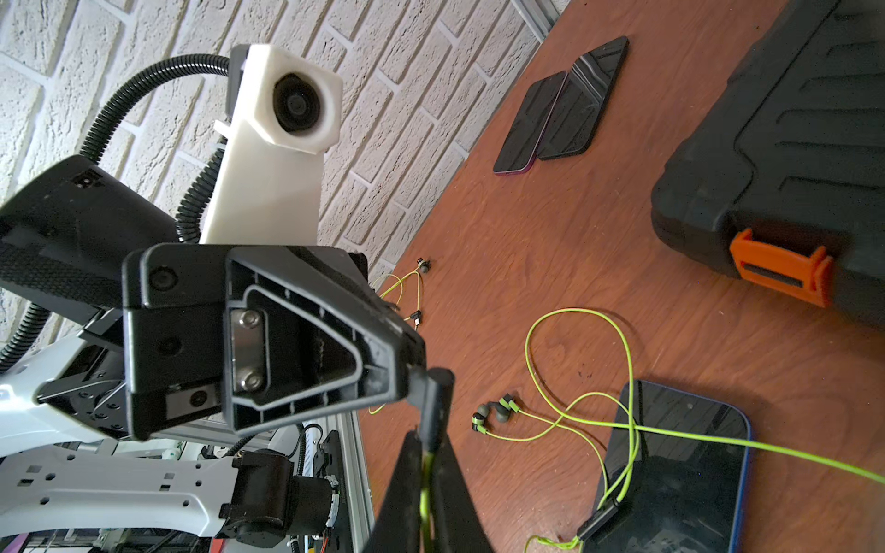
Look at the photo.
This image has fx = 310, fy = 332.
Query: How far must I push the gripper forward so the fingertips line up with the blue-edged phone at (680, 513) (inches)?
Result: Approx. 1.5 inches.
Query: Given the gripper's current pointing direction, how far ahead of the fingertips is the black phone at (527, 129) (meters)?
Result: Approx. 0.410 meters.
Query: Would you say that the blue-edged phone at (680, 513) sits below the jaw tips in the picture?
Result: Yes.
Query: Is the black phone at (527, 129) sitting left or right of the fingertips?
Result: Right.
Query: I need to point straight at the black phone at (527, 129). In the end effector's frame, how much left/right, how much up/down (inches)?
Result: 5.3 inches right, then 2.3 inches up.
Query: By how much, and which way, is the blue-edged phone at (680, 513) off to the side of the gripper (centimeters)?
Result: 14.1 centimeters right.
